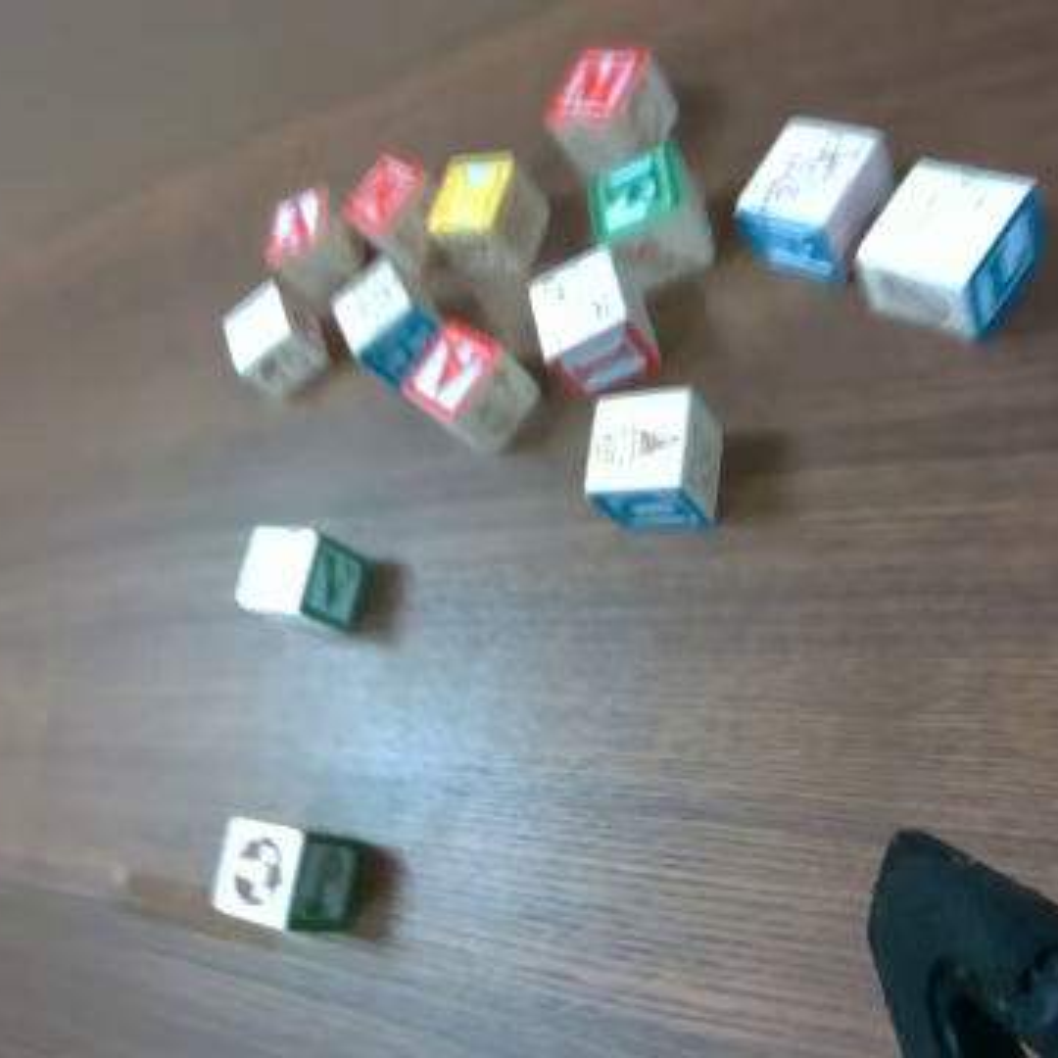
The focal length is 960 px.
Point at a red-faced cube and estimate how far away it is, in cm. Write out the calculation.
Location: (615, 104)
Edge pixels: (554, 131), (662, 77)
Size in pixels = √((662 − 554)² + (131 − 77)²) = 121 px
Physical size ≈ 4.1 cm
Depth = focal length × physical size / size in pixels = 960 × 4.1 / 121 = 32.5 cm
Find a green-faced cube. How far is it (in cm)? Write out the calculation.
Location: (648, 204)
Edge pixels: (623, 162), (678, 276)
Size in pixels = √((678 − 623)² + (276 − 162)²) = 127 px
Physical size ≈ 4.1 cm
Depth = focal length × physical size / size in pixels = 960 × 4.1 / 127 = 31.0 cm
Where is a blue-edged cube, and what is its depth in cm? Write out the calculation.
Location: (947, 248)
Edge pixels: (928, 323), (972, 168)
Size in pixels = √((972 − 928)² + (323 − 168)²) = 161 px
Physical size ≈ 4.0 cm
Depth = focal length × physical size / size in pixels = 960 × 4.0 / 161 = 23.9 cm
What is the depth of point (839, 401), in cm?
27.5
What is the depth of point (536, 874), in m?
0.276
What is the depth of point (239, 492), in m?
0.412
